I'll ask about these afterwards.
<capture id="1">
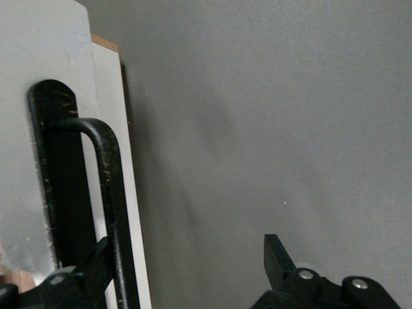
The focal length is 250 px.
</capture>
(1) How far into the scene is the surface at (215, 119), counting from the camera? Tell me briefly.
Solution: The depth of the surface at (215, 119) is 271 millimeters.
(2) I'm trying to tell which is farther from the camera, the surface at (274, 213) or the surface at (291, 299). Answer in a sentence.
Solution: Of the surface at (274, 213) and the surface at (291, 299), the one sitting further away is the surface at (274, 213).
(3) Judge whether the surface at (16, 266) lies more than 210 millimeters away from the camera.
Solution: nope
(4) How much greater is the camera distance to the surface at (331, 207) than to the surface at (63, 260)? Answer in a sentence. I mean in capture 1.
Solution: The depth gap between the surface at (63, 260) and the farther surface at (331, 207) is 114 millimeters.
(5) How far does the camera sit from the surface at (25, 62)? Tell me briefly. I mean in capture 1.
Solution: The surface at (25, 62) is at a depth of 133 millimeters.
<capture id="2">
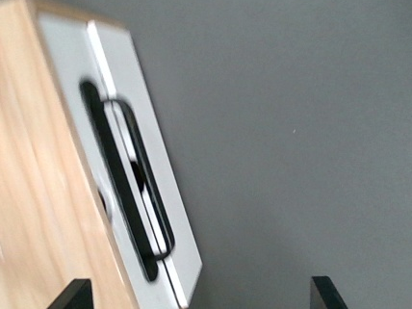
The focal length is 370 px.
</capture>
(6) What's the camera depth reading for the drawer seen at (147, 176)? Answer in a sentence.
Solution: Relative to the camera, the drawer seen at (147, 176) sits at a depth of 350 millimeters.
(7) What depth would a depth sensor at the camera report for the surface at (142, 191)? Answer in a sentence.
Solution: The distance from the camera to the surface at (142, 191) is 384 millimeters.
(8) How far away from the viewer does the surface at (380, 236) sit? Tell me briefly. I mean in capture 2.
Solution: The surface at (380, 236) sits 489 millimeters from the camera.
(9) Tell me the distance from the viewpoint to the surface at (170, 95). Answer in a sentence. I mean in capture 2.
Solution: The image puts the surface at (170, 95) at a depth of 496 millimeters.
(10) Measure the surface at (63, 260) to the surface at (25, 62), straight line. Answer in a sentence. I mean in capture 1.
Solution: distance from the surface at (63, 260) to the surface at (25, 62) is roughly 111 millimeters
